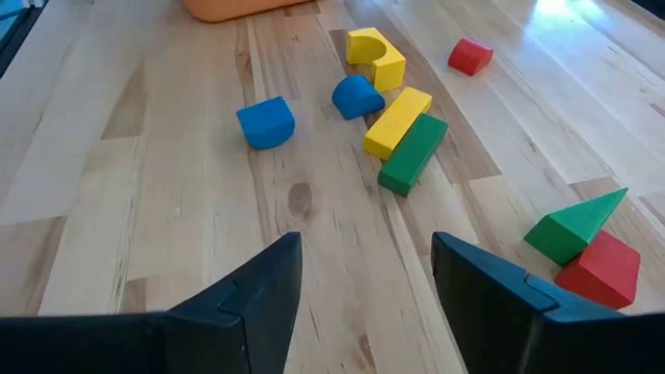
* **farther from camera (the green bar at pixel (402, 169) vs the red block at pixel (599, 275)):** green bar
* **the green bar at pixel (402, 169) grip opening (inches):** 0.9
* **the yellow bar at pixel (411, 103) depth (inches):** 11.0
